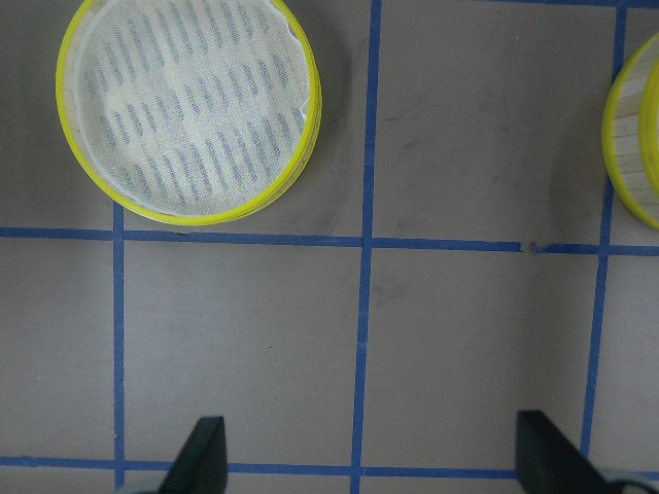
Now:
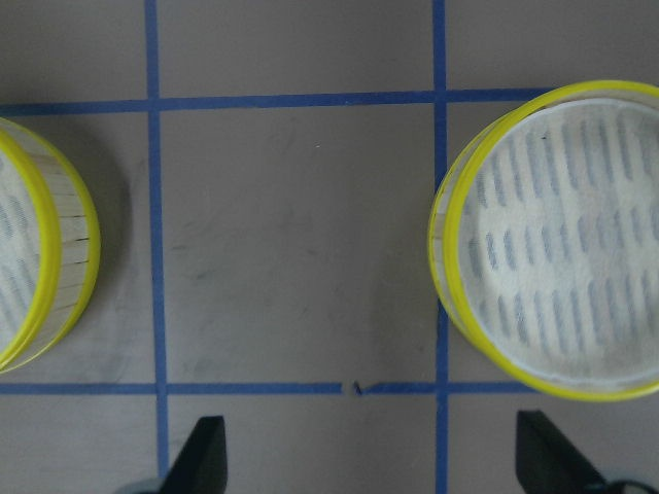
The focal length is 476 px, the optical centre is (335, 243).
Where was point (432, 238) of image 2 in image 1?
[612, 120]
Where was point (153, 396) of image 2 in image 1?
[359, 249]
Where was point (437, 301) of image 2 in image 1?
[605, 175]
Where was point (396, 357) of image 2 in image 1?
[568, 222]
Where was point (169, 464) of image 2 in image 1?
[369, 306]
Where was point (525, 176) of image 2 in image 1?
out of view
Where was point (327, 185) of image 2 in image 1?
[522, 72]
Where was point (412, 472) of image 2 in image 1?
[573, 320]
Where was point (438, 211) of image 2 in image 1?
[621, 96]
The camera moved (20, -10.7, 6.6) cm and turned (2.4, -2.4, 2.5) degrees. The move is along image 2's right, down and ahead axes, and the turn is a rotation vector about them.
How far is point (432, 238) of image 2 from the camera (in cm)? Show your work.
Same point in image 1: (612, 120)
Lens distortion: small
Without the rotation = (612, 120) rotated by (-2.4, 2.4, -2.5) degrees = (631, 126)
Shift in x = 631 - 432 = 199 px
Pixels from centre = 631 - 335 = 296 px
Depth = (focal length * move right - pixels from centre * move ahead) / shift = (476 * 20 - 296 * 6.6) / 199 = (9520 - 1953.6) / 199 = 7566.4 / 199 = 38.0 cm
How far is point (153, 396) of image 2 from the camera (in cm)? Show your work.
Same point in image 1: (359, 249)
Lens distortion: small
Without the rotation = (359, 249) rotated by (-2.4, 2.4, -2.5) degrees = (380, 268)
Shift in x = 380 - 153 = 227 px
Pixels from centre = 380 - 335 = 45 px
Depth = (focal length * move right - pixels from centre * move ahead) / shift = (476 * 20 - 45 * 6.6) / 227 = (9520 - 297) / 227 = 9223 / 227 = 40.6 cm
